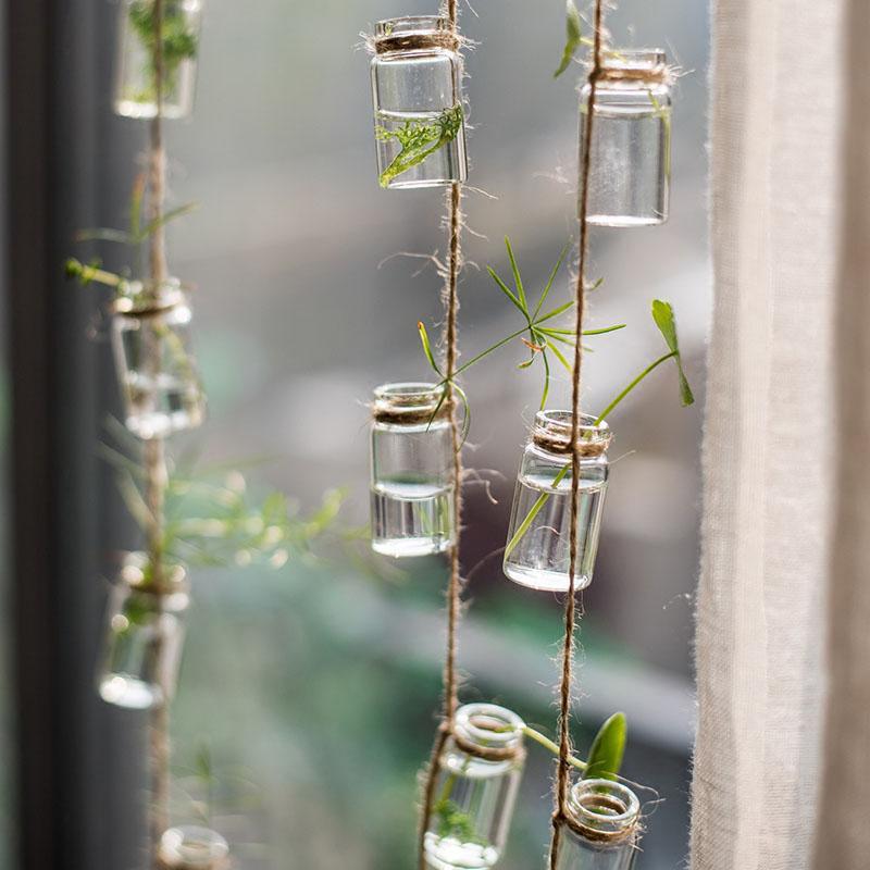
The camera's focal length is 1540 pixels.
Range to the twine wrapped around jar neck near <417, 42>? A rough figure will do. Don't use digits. thirty-six centimetres
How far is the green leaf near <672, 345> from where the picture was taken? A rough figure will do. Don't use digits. thirty-five centimetres
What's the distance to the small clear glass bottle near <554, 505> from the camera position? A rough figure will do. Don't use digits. thirty-seven centimetres
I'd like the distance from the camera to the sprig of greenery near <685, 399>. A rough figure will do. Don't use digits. thirty-five centimetres
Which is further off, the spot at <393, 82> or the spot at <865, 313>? the spot at <393, 82>
